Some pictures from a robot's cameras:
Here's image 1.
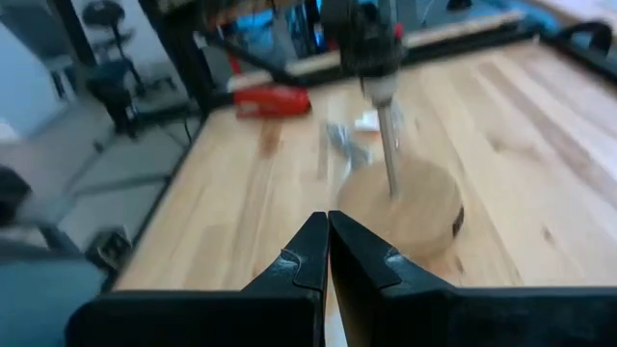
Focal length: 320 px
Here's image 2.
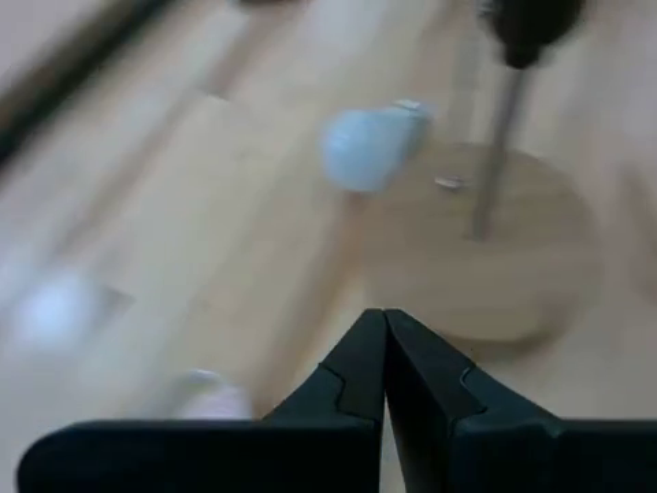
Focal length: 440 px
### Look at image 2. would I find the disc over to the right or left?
Right.

